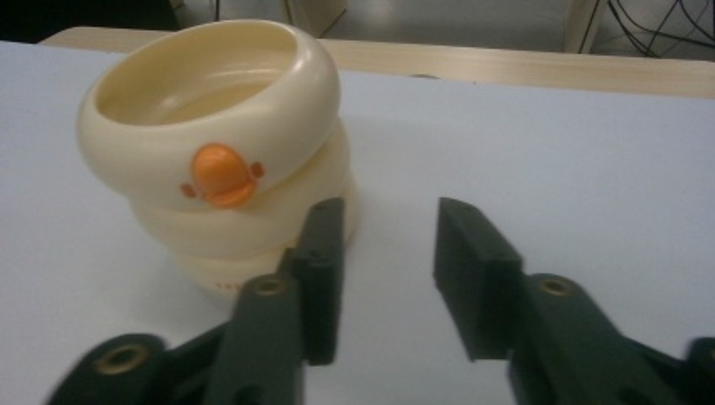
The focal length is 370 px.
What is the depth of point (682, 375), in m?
0.062
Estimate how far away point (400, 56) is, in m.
0.374
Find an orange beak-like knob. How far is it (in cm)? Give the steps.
Position in the image: (220, 174)
Edges: (207, 145), (237, 206)
Size in the image = √((237 - 207)² + (206 - 145)²) = 68 px
Actual size ≈ 2.2 cm
Distance = focal length · actual size / size in the image = 370 · 2.2 / 68 = 12.0 cm
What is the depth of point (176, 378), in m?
0.063
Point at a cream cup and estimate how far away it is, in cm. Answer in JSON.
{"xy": [221, 149], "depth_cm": 11.5}
